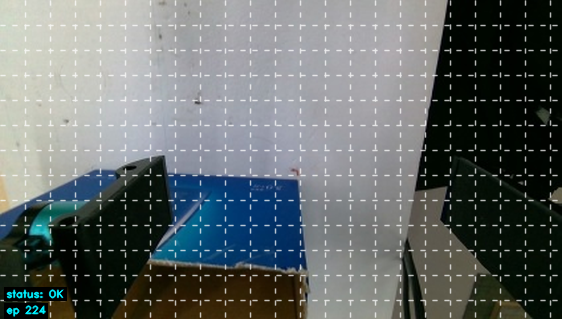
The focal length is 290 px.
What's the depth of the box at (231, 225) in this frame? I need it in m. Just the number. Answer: 0.236
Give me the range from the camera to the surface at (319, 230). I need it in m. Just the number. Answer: 0.368
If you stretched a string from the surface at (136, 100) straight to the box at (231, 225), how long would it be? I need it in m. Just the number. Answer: 0.190
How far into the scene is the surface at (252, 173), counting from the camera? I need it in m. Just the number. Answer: 0.345
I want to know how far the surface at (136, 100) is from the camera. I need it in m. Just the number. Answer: 0.320
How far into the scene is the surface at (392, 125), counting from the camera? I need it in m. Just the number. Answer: 0.327
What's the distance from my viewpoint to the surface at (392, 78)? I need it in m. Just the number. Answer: 0.312
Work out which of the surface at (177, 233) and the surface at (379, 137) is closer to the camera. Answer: surface at (177, 233)
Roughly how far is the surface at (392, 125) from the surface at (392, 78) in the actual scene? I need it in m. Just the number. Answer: 0.051
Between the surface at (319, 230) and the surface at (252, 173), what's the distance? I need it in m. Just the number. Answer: 0.114
